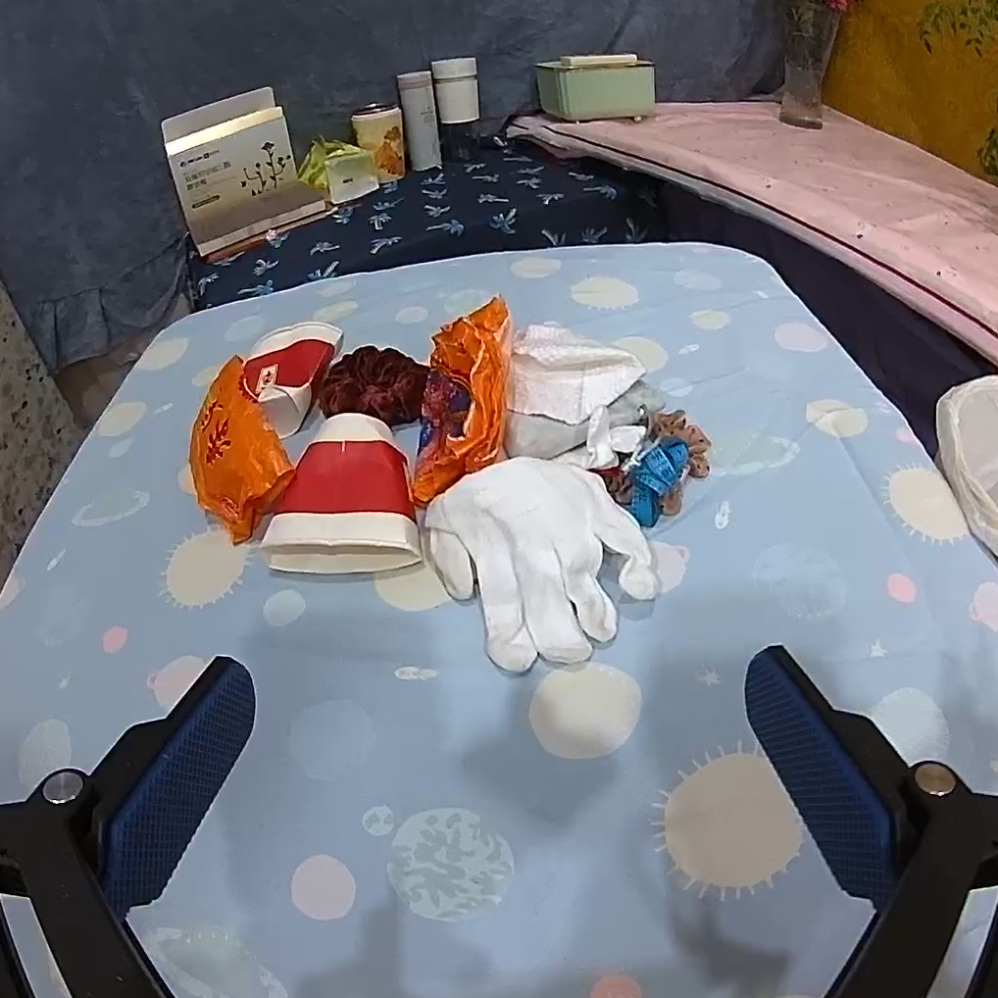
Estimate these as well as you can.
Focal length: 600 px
Query: For my lab report, what is the width of the red-and-white paper cup @ (343, 512)? Measure in mm. No need to be exact. Just the number.
Result: 72
Query: Next: the orange snack bag @ (239, 464) or the potted plant @ (806, 12), which is closer to the camera?
Result: orange snack bag
Query: Give me the range from the camera to the red-and-white paper cup @ (343, 512). Measure in mm. No need to be exact. Just the number.
Result: 315
Query: Please compute the straight-line distance between the red-and-white paper cup @ (343, 512) and the orange snack bag @ (239, 464). Measure in mm. No need to be exact. Just the number.
Result: 73
